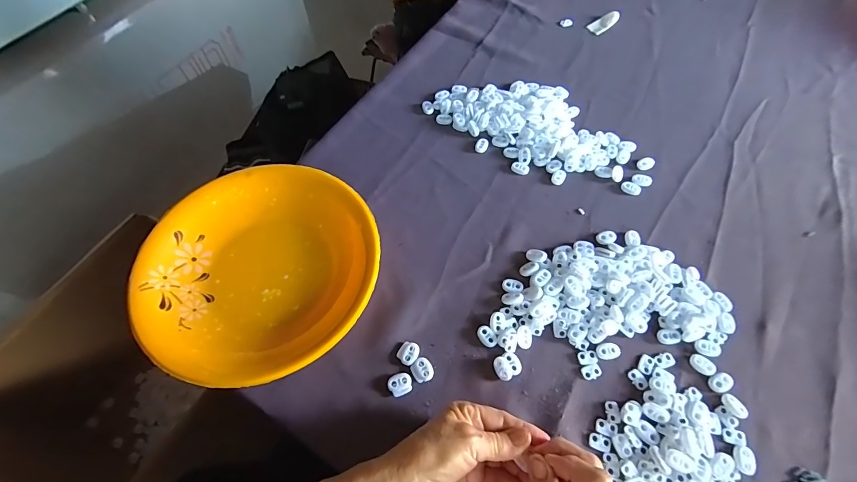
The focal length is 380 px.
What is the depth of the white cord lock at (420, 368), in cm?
37.3
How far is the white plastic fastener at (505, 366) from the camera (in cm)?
37.3
